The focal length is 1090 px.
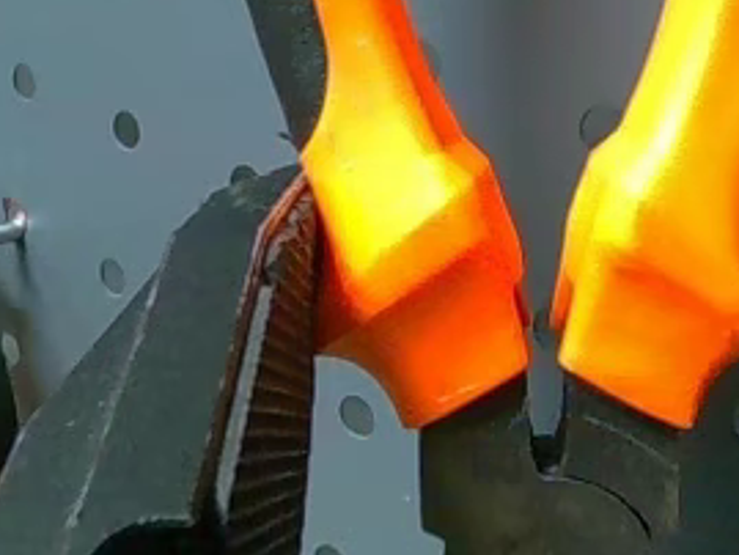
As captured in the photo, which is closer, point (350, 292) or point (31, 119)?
point (350, 292)

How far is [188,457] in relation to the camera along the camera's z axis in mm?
67

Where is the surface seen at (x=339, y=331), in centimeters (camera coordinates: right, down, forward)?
(-0.2, 0.4, 8.9)

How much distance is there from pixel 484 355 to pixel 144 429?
0.100 feet

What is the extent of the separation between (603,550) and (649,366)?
0.017 m

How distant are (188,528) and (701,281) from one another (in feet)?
0.143

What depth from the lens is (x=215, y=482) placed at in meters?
0.067

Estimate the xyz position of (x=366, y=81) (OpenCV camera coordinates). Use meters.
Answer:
(0.000, -0.016, 0.087)

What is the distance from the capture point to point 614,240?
83mm

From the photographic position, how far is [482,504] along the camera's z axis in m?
0.094

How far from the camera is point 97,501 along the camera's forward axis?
0.065 meters

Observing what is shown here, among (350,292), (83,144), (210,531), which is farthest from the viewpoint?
(83,144)

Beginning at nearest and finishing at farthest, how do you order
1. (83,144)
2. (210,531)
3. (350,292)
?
1. (210,531)
2. (350,292)
3. (83,144)

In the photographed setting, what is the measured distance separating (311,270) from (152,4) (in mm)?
86

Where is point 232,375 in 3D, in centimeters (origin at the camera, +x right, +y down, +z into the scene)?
(-0.9, 0.6, 7.1)

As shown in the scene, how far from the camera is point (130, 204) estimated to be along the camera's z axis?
0.176 m

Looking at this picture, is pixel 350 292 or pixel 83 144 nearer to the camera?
pixel 350 292

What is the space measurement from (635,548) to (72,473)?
0.050m

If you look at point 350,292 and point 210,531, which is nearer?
point 210,531

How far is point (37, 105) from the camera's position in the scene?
0.183 m

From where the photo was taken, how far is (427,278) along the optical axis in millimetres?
85

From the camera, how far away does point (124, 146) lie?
0.172m
